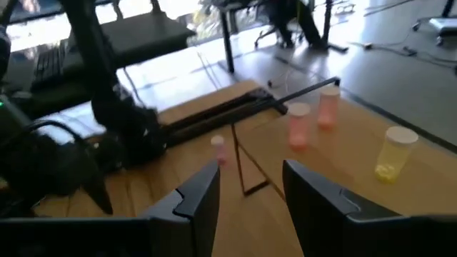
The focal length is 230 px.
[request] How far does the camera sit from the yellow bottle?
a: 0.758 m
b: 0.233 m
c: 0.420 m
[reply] b
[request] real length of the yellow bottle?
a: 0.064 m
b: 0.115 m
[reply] a
